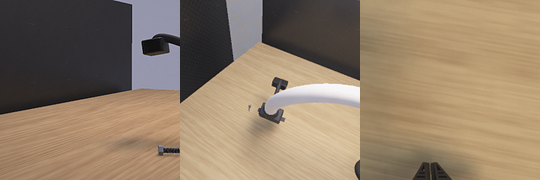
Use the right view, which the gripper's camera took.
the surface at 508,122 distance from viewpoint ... 15 centimetres.
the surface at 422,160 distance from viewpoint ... 14 centimetres.
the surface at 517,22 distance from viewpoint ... 14 centimetres.
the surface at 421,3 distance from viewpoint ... 13 centimetres.
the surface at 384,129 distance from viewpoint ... 13 centimetres.
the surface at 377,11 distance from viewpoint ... 13 centimetres.
